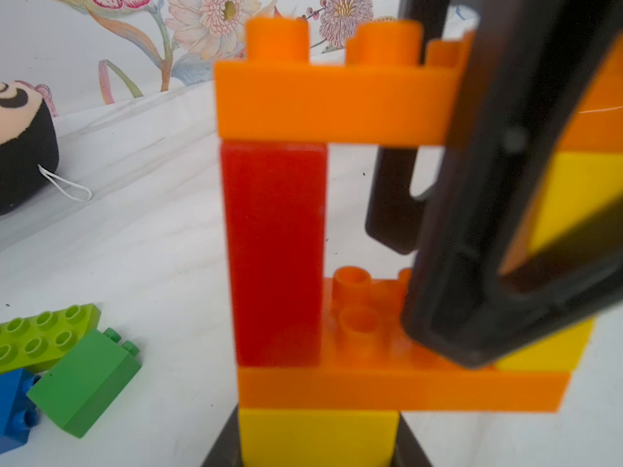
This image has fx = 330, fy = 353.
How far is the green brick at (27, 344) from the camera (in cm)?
19.2
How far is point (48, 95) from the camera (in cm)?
42.1
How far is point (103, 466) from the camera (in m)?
0.149
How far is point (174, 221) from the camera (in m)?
0.259
